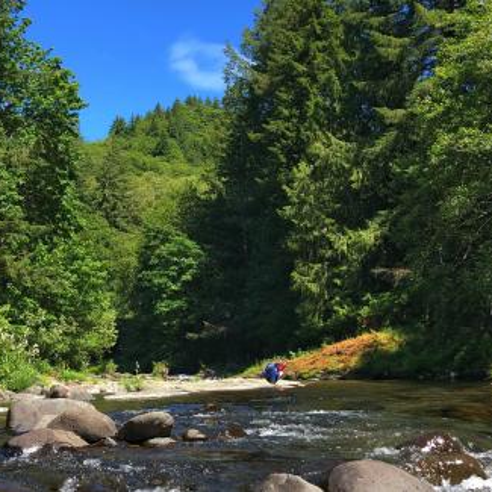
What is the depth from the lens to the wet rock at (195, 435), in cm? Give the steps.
Edge pixels: (181, 435), (206, 435)
True size across the line of sight ≈ 37.5 cm
Size in pixels = 206 - 181 = 25 px
Focal length ≈ 730 px
Distance = focal length * true size / size in pixels = 730 * 37.5 / 25 = 1095.0 cm
